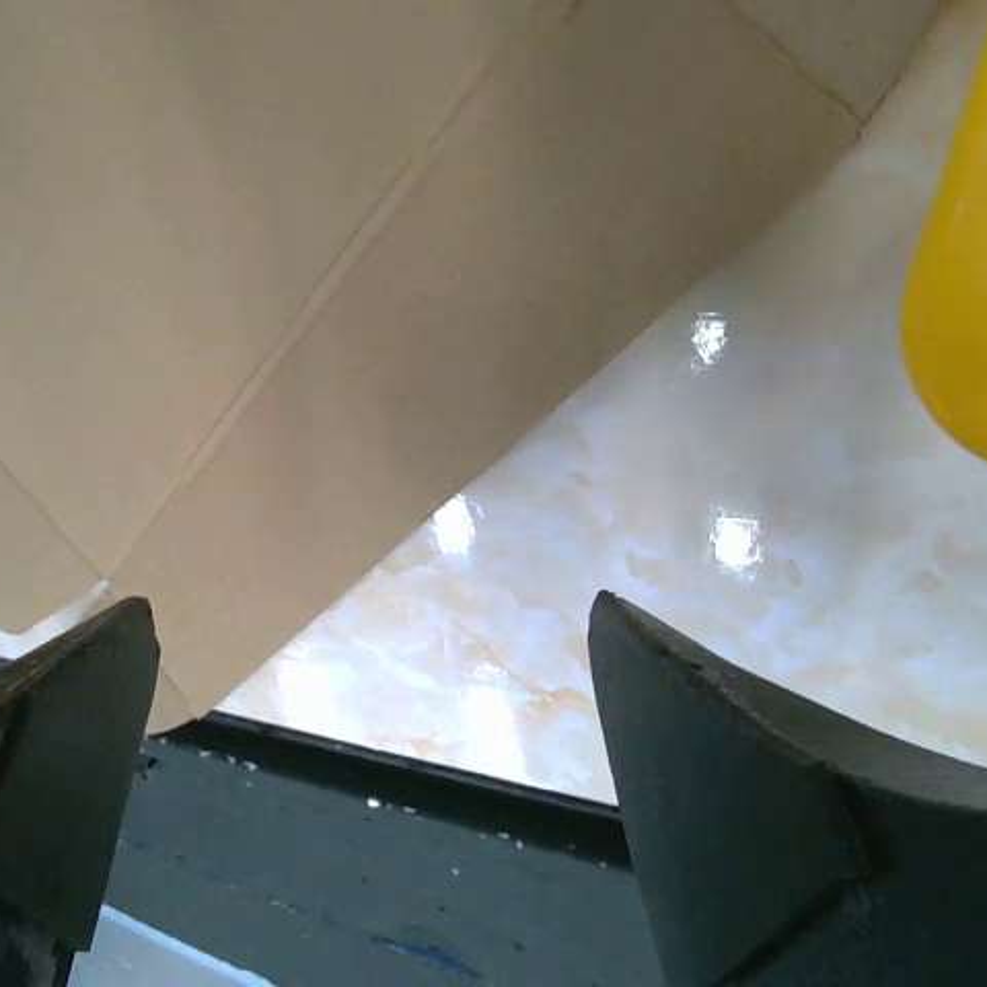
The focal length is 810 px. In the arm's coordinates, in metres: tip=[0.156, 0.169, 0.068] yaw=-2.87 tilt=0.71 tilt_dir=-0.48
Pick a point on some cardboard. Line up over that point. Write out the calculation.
Cardboard: at (169, 297)
Spot straight below the gripper: (506, 501)
Error right in the picture ≈ -0.103 m
Error up in the picture ≈ 0.039 m
Picture right, in the arm's axes = (cos(yaw), sin(yaw)) = (cos(-2.87), sin(-2.87)) = (-0.963, -0.268)
Picture up, in the arm's axes = (-sin(yaw), cos(yaw)) = (0.268, -0.963)
Move = error right * picture right + error up * picture up = -0.103 * (-0.963, -0.268) + 0.039 * (0.268, -0.963) = (0.110, -0.010) m
New position = tip + move = (0.156, 0.169) + (0.110, -0.010) = (0.266, 0.159) m
Distance to move = sqrt(0.110^2 + (-0.010)^2) = 0.110 m
Already lined up (within 0.02 m)? 0.110 >= 0.02, so no
